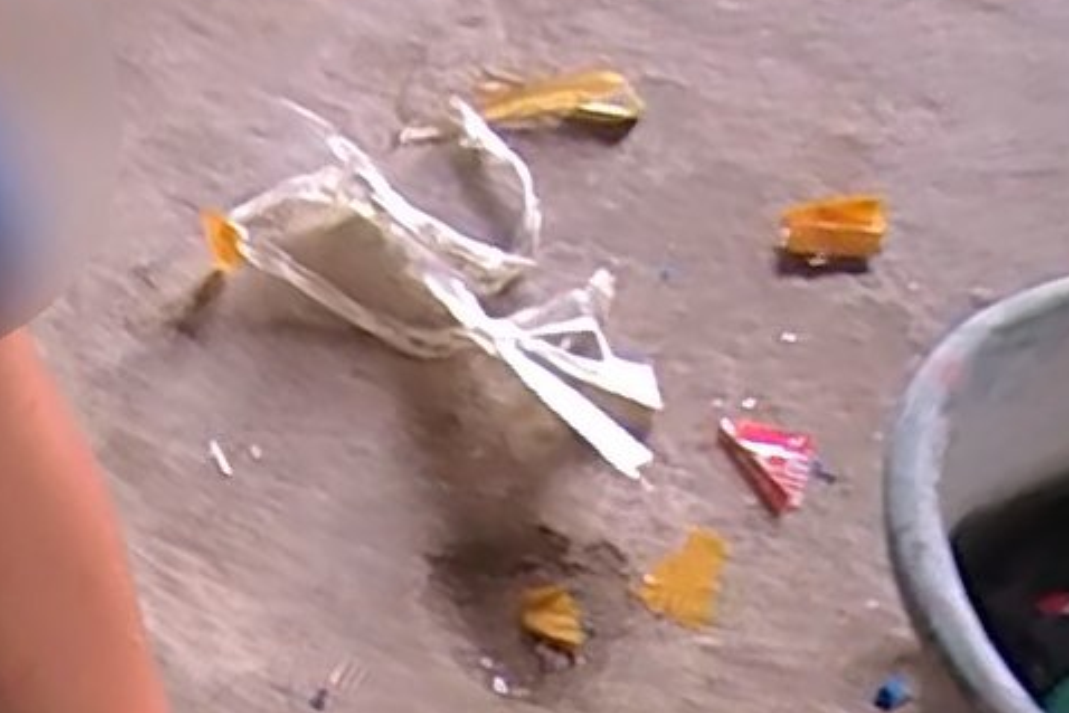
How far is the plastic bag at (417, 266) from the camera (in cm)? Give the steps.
Edges: (225, 219), (654, 455)
Physical span ≈ 23.5 cm
Apparent span = sqrt((654 - 225)^2 + (455 - 219)^2) = 490 px
Focal length ≈ 1400 px
Distance = focal length * physical span / apparent span = 1400 * 23.5 / 490 = 67.1 cm
